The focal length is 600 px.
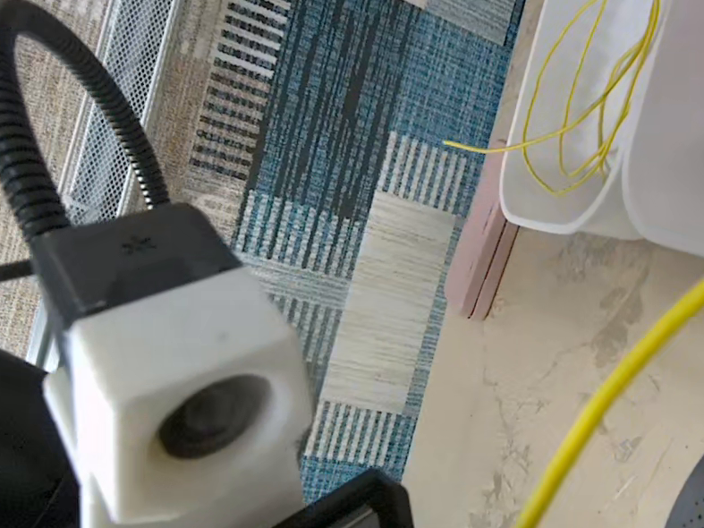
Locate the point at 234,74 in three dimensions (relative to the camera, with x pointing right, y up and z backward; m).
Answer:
(-0.119, 0.195, -0.708)

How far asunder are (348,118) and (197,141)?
16.7cm

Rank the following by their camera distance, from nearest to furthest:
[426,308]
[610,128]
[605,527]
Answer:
1. [605,527]
2. [610,128]
3. [426,308]

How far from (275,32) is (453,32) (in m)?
0.211

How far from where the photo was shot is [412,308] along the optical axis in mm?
778

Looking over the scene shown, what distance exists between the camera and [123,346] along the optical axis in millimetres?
98

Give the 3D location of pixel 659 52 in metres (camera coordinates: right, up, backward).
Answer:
(0.164, 0.106, -0.296)

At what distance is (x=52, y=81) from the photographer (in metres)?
0.684

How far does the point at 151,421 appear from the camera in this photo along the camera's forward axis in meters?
0.097

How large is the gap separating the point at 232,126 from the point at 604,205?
48.9 cm

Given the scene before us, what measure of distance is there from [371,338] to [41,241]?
67.4cm

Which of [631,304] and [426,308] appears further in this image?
[426,308]

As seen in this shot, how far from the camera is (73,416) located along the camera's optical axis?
104 millimetres

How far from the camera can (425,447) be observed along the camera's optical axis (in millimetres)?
666

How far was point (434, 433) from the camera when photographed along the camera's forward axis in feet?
2.141

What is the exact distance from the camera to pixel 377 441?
2.610 ft

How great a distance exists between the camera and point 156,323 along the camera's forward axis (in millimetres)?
101

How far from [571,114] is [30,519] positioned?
41.4 centimetres

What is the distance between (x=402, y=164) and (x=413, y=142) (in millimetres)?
29

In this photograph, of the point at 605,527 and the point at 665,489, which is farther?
the point at 605,527

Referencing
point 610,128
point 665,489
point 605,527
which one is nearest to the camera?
point 665,489

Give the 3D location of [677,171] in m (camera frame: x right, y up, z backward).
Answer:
(0.176, 0.047, -0.299)
